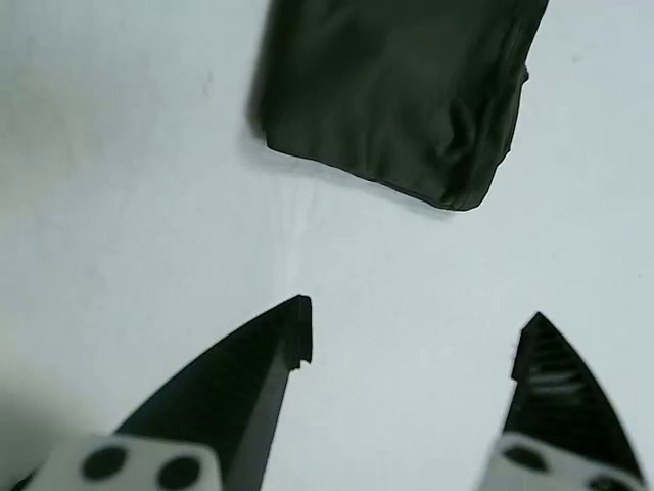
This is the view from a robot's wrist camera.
Question: Point column 476, row 371 or the folded green shirt at column 399, row 92, which one's closer?
Answer: The folded green shirt at column 399, row 92

Question: Work out how far point column 78, row 106 is from the camera's viewpoint.
Answer: 26.4 cm

Question: Which would the camera see as farther away: point column 625, row 127 or point column 66, row 317?
Answer: Point column 625, row 127

Question: how far away is point column 406, row 203 from the camera in this shot
Answer: 31.7 cm

Question: What is the distance between the camera and point column 526, row 371?
Answer: 10.1 cm

